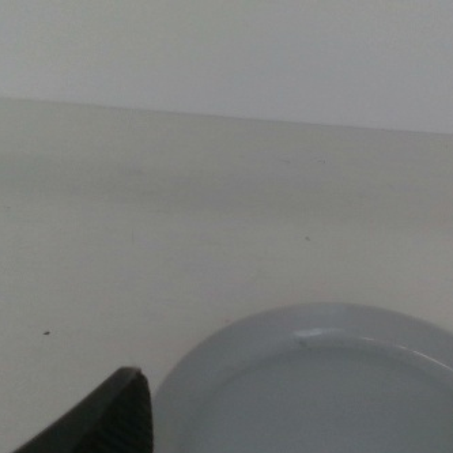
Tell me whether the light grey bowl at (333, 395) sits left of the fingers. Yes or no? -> No.
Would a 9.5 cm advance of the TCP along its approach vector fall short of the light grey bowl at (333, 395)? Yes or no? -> Yes.
